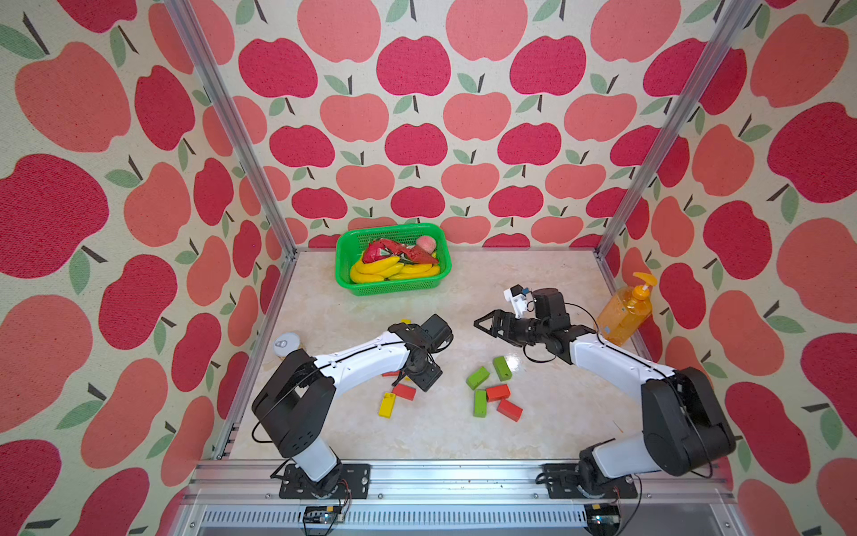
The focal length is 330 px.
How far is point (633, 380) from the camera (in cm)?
50.6
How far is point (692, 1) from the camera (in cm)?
71.9
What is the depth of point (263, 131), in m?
0.927
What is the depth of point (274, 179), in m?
1.043
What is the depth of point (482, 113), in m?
0.909
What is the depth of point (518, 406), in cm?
85.9
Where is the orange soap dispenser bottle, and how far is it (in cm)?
(621, 316), 87.3 cm
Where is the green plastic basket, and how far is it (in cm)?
(350, 243), 115.2 cm
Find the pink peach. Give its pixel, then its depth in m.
(428, 243), 1.160 m
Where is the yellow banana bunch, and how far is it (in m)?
(375, 271), 1.073 m
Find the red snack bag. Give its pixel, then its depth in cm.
(380, 249), 110.9 cm
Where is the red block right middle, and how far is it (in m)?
(501, 391), 0.879 m
